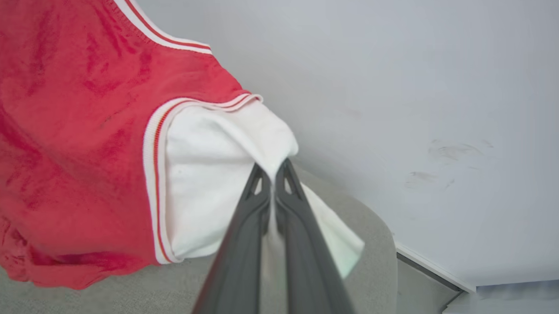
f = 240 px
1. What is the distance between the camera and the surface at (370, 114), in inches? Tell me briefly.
About 19.0 inches.
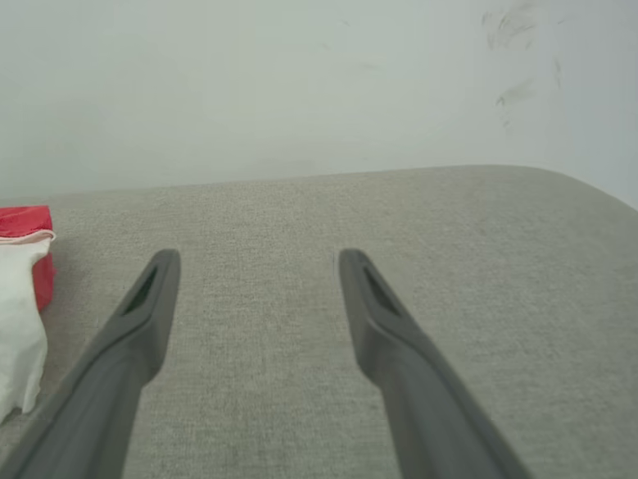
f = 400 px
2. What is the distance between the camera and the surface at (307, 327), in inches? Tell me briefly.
About 8.4 inches.
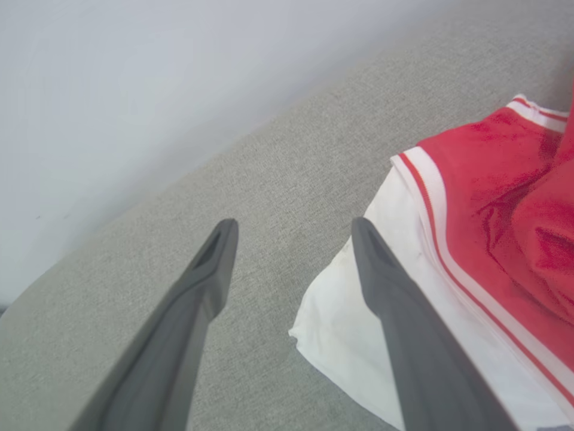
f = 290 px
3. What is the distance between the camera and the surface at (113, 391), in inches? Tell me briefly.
About 2.2 inches.
